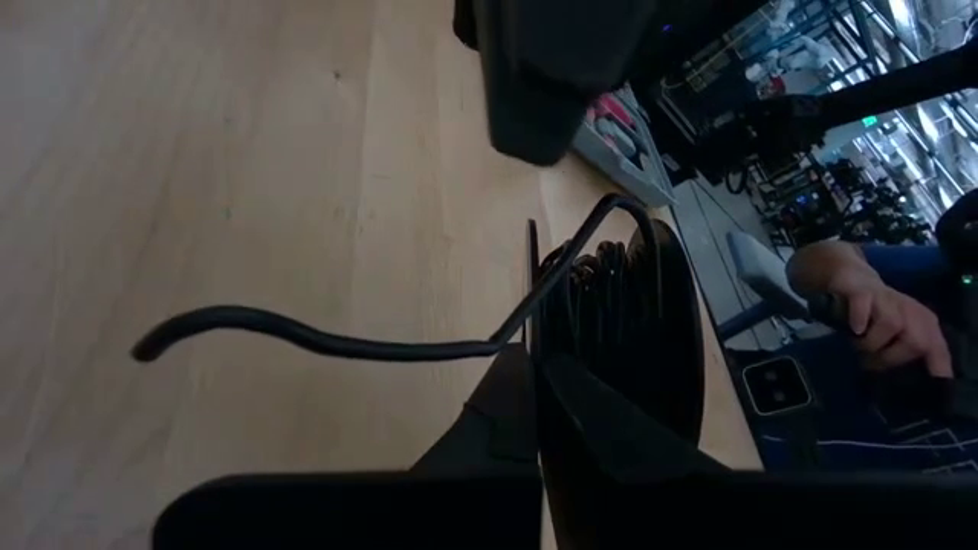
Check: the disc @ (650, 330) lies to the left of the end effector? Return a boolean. false
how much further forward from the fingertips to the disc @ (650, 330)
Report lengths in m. approx. 0.017 meters
